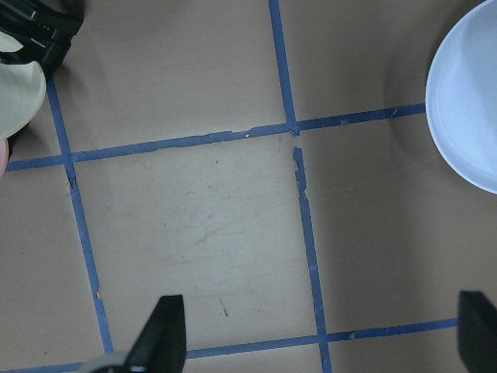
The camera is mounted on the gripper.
Measured left/right from the fingertips, the plate at pixel column 469, row 100 sits 17 cm to the right.
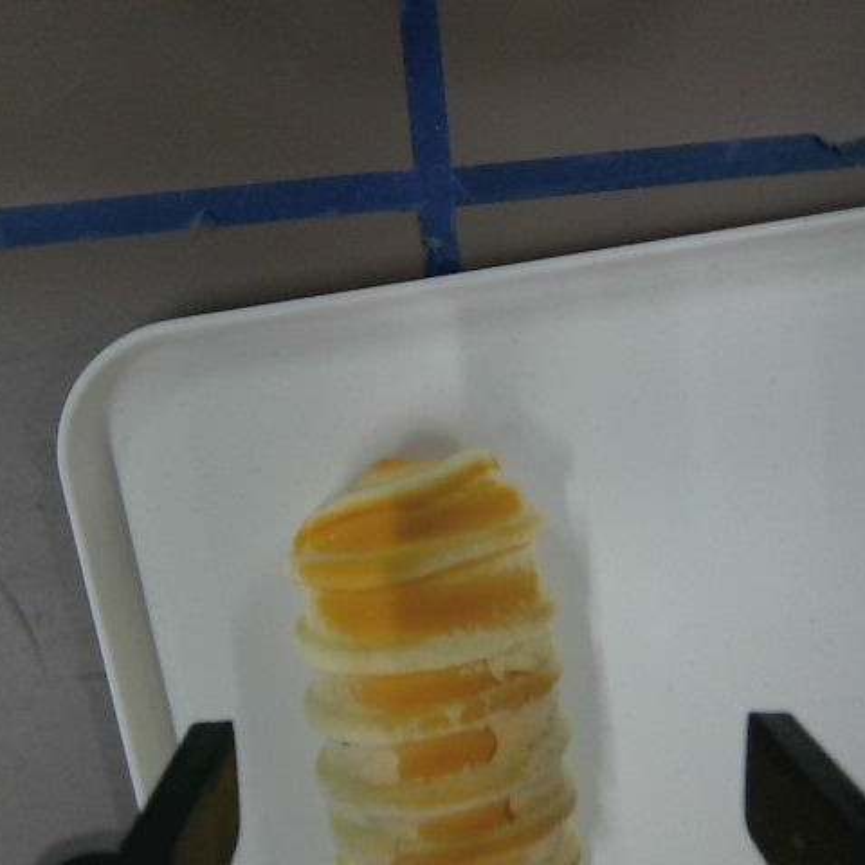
Measured left/right from the fingertips, the plate at pixel column 741, row 418 sits 8 cm to the right.
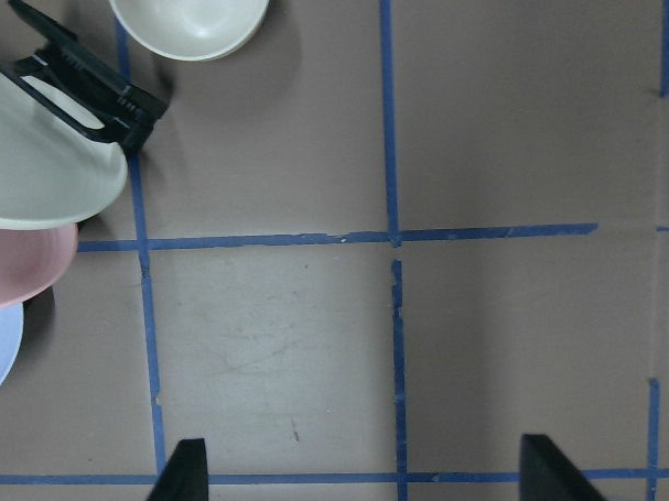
Measured left/right from the fingertips, the plate at pixel column 35, row 175 sits 24 cm to the left.
